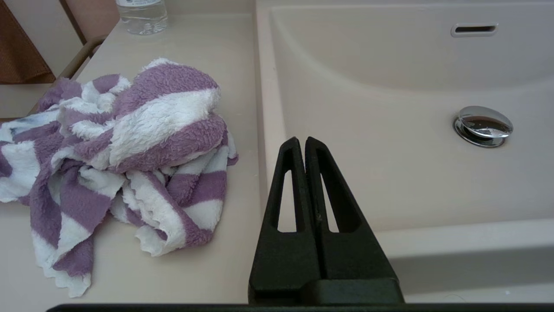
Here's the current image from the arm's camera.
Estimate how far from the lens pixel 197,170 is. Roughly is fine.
Looks like 9 inches.

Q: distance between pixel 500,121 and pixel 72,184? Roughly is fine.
Looks like 20 inches.

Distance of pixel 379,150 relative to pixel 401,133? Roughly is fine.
About 2 inches.

